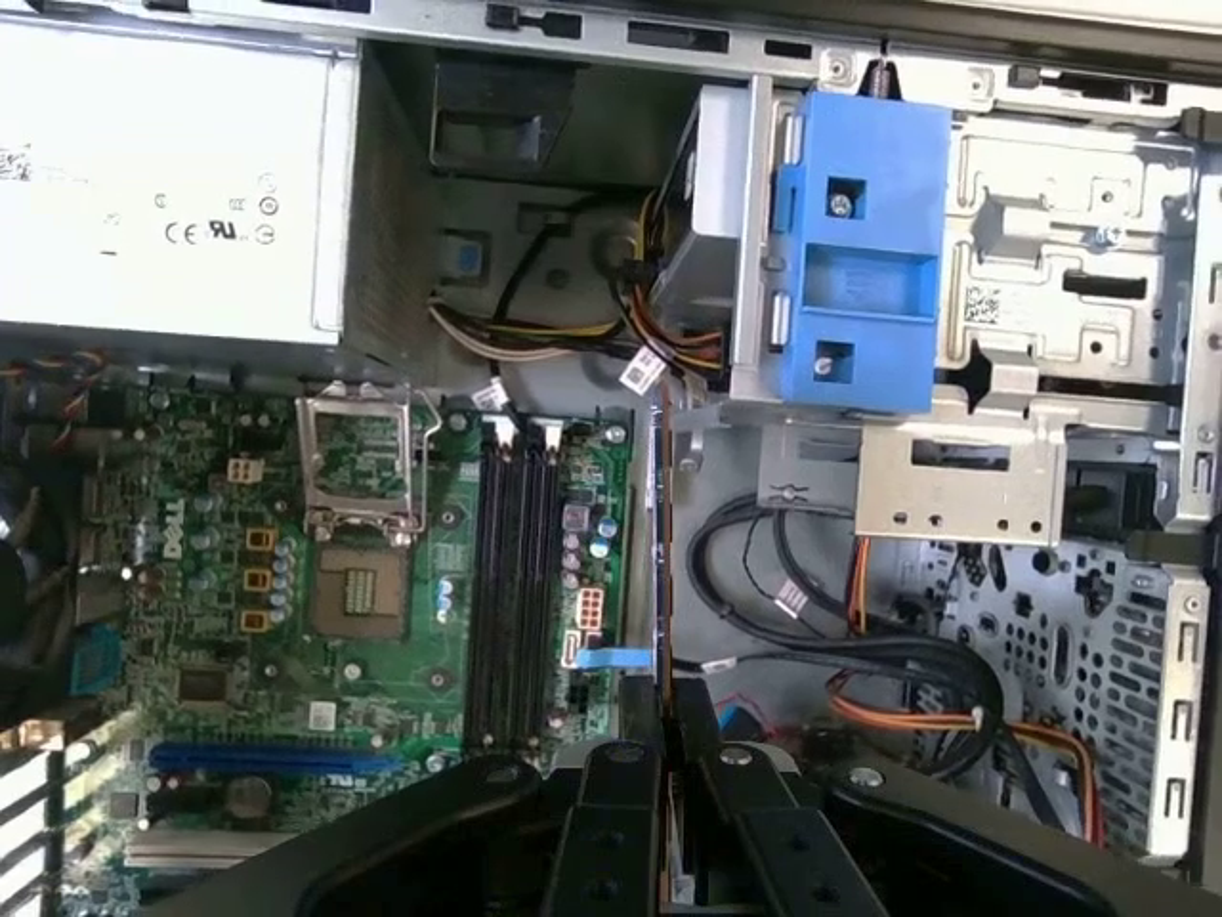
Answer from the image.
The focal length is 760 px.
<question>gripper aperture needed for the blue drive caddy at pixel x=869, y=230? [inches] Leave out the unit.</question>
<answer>1.7</answer>
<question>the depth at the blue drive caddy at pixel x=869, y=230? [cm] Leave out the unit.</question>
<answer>19.8</answer>
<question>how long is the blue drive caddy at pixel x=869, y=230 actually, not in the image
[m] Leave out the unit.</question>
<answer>0.082</answer>
